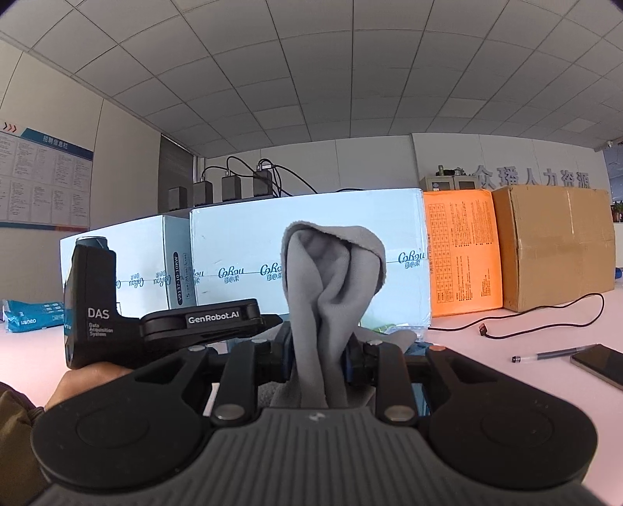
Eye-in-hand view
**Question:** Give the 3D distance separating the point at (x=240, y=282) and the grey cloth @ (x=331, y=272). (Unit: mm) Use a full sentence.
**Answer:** Measured in 3D, the distance from the point at (x=240, y=282) to the grey cloth @ (x=331, y=272) is 485 mm.

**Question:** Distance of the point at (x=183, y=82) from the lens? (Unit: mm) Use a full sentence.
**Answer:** From the look of it, the point at (x=183, y=82) is 2294 mm from the camera.

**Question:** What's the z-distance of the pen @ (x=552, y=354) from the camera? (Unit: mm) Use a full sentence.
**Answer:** The pen @ (x=552, y=354) sits 282 mm from the camera.

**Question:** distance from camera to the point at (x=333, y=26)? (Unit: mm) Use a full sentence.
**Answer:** From the viewpoint of this photo, the point at (x=333, y=26) is 1779 mm away.

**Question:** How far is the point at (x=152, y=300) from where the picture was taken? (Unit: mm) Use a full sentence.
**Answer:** The depth of the point at (x=152, y=300) is 589 mm.

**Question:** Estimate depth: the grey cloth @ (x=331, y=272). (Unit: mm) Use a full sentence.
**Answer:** Along the camera's viewing axis, the grey cloth @ (x=331, y=272) is 112 mm out.

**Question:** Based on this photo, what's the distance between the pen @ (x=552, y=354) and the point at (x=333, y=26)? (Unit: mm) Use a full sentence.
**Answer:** In the real scene, the pen @ (x=552, y=354) and the point at (x=333, y=26) are separated by 2511 mm, point to point.

